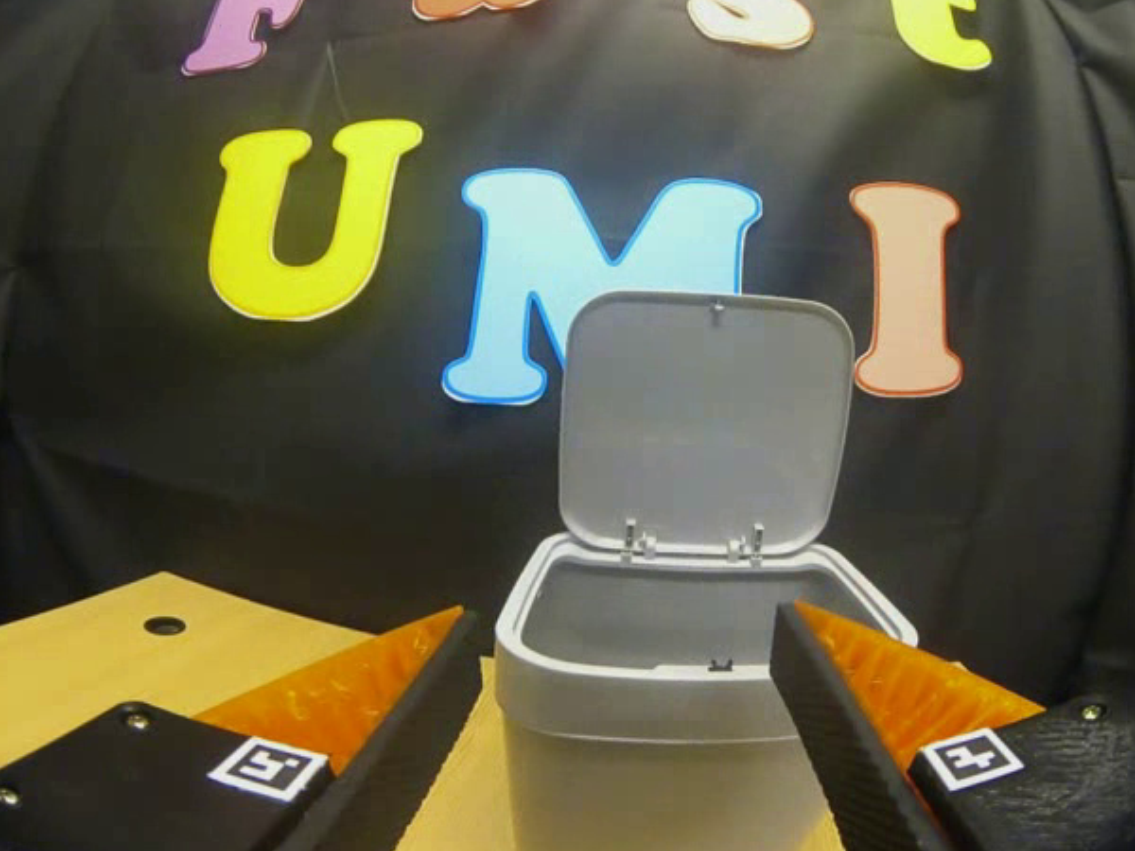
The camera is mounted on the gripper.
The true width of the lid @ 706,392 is 7.6 in.
